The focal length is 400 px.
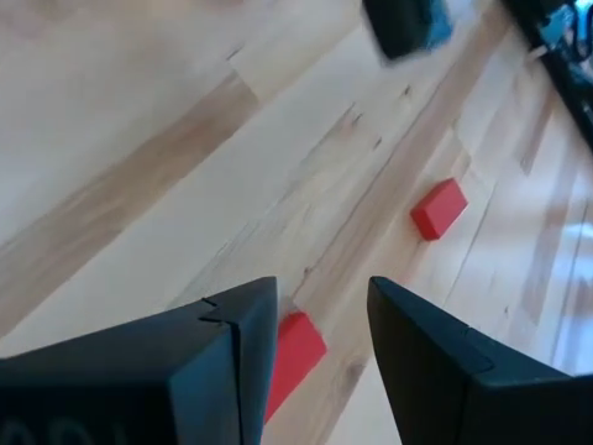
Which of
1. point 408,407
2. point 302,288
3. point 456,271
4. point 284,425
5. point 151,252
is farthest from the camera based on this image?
point 456,271

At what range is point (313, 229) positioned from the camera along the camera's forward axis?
275 millimetres

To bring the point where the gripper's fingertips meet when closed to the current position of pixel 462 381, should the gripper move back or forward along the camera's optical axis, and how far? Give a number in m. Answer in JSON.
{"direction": "back", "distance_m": 0.051}

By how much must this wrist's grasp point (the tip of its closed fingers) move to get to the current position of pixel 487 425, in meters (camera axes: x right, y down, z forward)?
(0.018, 0.007, -0.056)

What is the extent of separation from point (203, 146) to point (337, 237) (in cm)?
11.3

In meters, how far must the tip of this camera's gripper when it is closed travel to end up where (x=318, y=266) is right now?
0.161

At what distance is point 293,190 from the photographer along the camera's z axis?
0.272 m

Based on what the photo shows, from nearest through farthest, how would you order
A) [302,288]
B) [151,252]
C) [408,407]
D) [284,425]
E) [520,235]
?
1. [408,407]
2. [151,252]
3. [284,425]
4. [302,288]
5. [520,235]

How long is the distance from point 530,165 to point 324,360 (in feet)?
1.299

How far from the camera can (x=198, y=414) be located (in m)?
0.043

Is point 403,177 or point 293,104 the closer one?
point 293,104

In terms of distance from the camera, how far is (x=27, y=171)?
7.17 inches

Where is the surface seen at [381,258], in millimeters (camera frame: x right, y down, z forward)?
(64, 28, 308)

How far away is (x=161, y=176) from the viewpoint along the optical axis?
0.720ft

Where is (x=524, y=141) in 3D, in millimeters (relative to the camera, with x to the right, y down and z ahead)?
(283, -101, 502)

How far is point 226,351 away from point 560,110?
2.275ft

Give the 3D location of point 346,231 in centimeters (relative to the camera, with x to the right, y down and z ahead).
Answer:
(3.6, 0.7, 29.3)

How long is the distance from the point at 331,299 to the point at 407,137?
17.2cm

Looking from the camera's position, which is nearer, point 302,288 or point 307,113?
point 302,288

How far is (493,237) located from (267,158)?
27.1 cm

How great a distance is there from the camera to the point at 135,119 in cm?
21.8

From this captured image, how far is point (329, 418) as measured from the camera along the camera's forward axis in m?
0.250

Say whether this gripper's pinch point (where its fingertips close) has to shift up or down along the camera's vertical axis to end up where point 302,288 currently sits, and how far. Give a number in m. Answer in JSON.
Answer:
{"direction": "down", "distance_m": 0.022}

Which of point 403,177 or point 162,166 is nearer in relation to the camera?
point 162,166

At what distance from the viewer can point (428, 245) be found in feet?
1.135

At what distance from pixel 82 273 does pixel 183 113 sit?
10.7 centimetres

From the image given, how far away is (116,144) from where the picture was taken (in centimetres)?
20.9
